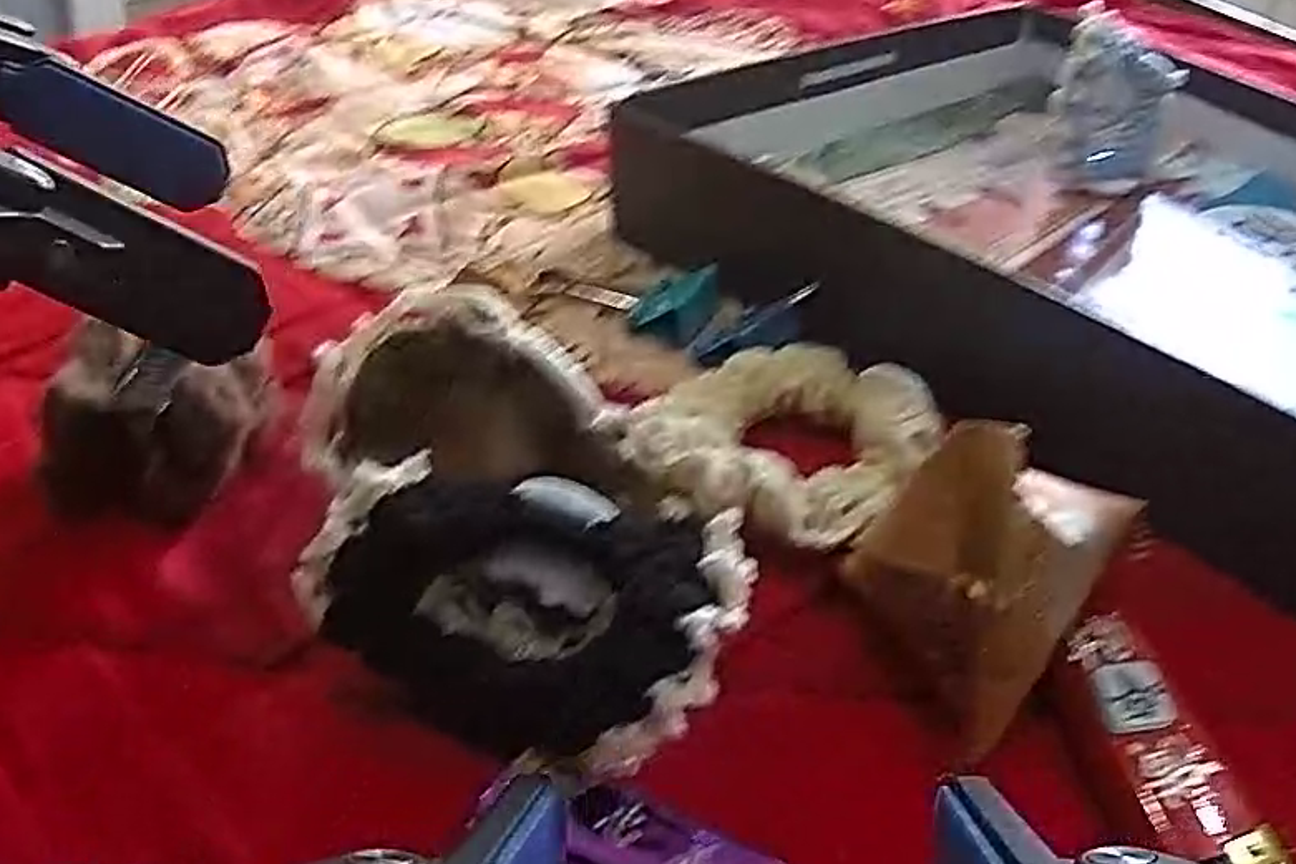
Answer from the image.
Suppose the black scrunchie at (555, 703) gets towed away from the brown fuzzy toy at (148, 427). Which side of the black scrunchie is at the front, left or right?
Right.
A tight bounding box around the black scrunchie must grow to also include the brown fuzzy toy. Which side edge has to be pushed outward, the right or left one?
Left.
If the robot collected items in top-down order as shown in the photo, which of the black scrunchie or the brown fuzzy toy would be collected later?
The black scrunchie.
